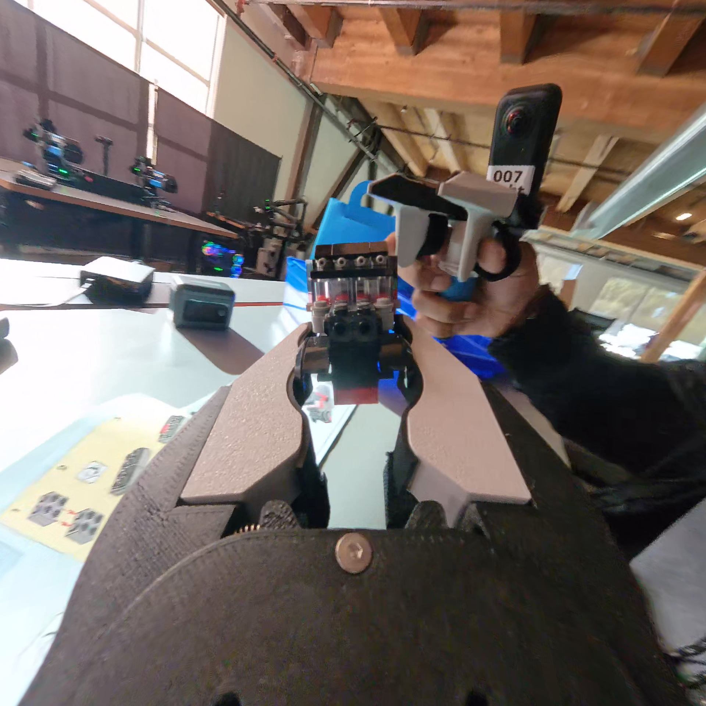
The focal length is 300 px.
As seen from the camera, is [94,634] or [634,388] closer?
[94,634]

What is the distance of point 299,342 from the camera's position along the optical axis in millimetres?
117

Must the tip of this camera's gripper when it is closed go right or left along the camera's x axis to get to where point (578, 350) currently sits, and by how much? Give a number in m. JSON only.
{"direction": "right", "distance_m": 0.215}

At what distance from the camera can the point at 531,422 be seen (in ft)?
1.658

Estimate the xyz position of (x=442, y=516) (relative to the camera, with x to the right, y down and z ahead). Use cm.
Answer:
(1.8, 3.2, 5.9)

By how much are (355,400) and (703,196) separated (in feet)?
22.644

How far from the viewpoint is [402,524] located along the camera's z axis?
219 mm

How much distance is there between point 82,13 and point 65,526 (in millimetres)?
4393

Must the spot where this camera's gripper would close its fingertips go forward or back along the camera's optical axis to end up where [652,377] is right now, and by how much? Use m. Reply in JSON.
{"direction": "forward", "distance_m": 0.138}

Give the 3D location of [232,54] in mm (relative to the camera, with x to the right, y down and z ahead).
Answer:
(-1445, -3579, 3553)

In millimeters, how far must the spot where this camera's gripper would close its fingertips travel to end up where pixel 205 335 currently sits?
319

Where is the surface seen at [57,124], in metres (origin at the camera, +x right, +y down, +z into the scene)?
(-2.472, -1.909, 2.478)

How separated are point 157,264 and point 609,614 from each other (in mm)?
4324

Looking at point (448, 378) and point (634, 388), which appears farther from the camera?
point (634, 388)

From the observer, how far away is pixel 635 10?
1.895 m

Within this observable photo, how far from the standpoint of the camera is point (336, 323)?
3.99 inches

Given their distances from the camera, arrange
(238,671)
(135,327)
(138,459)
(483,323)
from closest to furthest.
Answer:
(238,671)
(138,459)
(483,323)
(135,327)

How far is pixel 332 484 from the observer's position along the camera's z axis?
0.237 m

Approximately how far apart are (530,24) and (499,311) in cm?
416.8

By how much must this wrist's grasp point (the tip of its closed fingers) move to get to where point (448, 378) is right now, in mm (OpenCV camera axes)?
(30, 24, -57)

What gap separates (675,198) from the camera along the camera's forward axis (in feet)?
14.728

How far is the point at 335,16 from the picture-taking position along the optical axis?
3722 mm

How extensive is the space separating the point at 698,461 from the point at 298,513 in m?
0.359

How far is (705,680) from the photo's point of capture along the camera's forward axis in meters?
0.187

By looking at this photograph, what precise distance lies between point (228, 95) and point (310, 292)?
502.7 cm

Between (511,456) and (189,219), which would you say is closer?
(511,456)

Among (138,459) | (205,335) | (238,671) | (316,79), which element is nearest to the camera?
(238,671)
